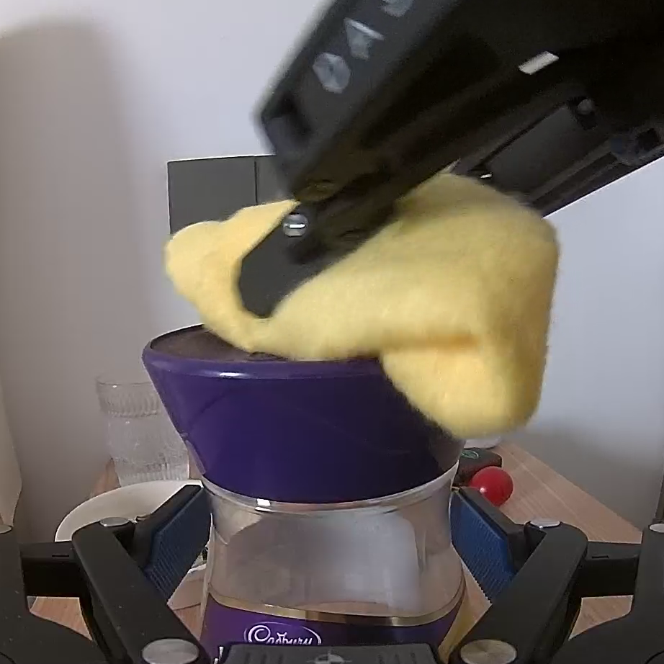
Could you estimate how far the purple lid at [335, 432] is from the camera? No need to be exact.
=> Approximately 11 cm.
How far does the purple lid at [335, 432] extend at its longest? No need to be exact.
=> Approximately 7 cm.
